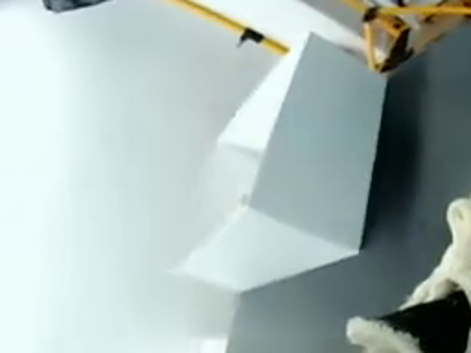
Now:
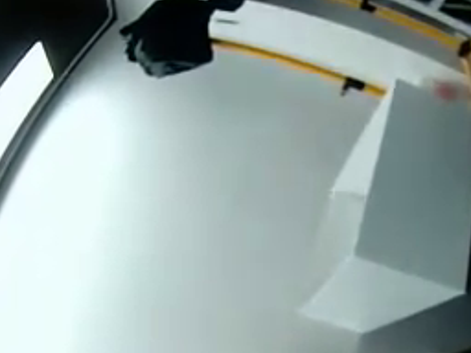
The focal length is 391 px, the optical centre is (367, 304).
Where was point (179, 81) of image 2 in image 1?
[77, 16]
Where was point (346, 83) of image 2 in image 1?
[244, 34]
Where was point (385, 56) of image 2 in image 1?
[287, 11]
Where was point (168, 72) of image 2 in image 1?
[68, 7]
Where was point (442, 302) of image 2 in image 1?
[332, 262]
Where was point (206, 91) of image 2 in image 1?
[103, 27]
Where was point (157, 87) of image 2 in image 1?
[54, 21]
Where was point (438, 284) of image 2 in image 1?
[331, 243]
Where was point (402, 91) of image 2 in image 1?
[313, 49]
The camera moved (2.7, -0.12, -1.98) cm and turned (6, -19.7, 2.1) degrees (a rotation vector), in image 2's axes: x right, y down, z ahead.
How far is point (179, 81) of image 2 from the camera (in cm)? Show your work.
In image 1: (77, 16)
Lens distortion: too large to triangulate
Depth ≈ 161.2 cm
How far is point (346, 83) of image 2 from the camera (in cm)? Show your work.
In image 1: (244, 34)
Lens distortion: too large to triangulate
Depth ≈ 134.1 cm
